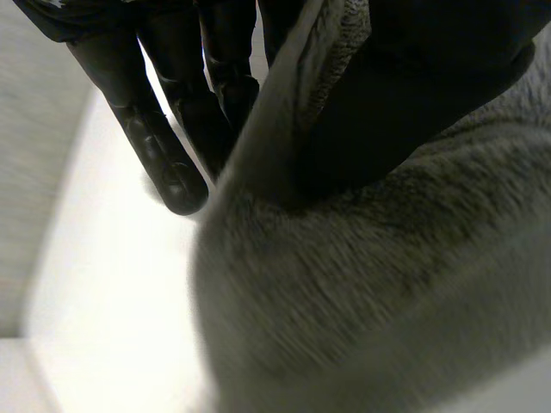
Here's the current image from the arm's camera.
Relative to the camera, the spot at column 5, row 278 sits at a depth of 0.513 metres.
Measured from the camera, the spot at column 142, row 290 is 0.361 metres away.
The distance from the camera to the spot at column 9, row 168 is 0.493 metres.
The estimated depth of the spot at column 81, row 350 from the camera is 0.403 metres.
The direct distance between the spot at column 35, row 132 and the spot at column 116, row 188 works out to 0.188 metres.
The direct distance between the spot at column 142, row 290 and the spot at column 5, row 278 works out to 0.312 metres.
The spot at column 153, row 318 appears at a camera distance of 0.335 metres.
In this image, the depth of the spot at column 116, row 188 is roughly 0.444 metres.
